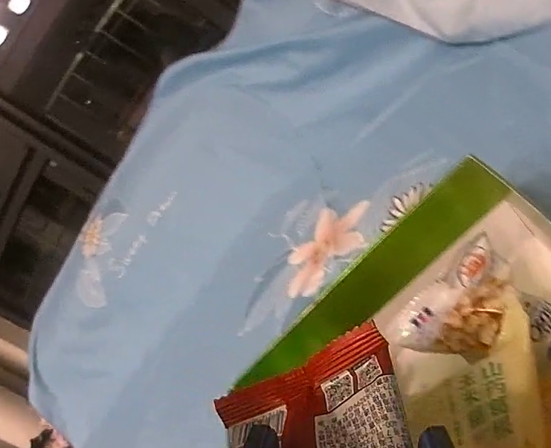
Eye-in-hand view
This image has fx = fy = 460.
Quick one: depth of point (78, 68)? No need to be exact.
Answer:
1239 mm
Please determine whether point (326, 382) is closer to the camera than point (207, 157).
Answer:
Yep
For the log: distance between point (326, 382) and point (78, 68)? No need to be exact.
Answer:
1375 mm
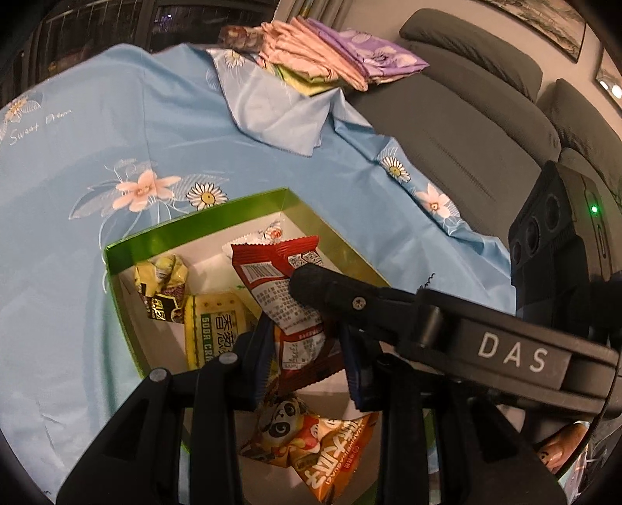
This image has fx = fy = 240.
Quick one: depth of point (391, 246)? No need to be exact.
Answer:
359 mm
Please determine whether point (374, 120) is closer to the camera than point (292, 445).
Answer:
Nope
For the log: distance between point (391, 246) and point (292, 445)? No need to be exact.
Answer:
309 mm
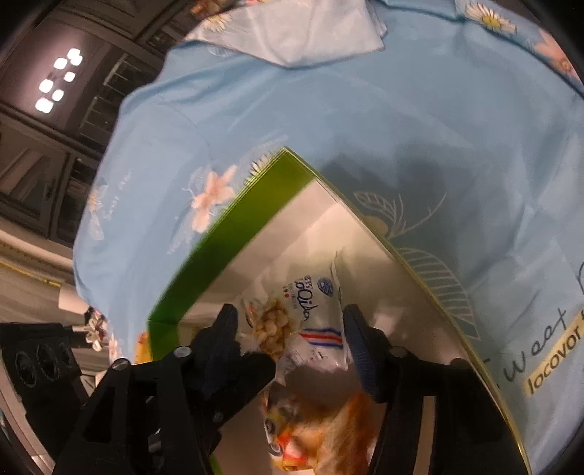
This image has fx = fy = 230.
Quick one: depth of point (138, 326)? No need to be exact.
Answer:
376 mm
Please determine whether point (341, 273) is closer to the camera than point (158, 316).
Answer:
Yep
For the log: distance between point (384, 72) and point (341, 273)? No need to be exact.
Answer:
257 mm
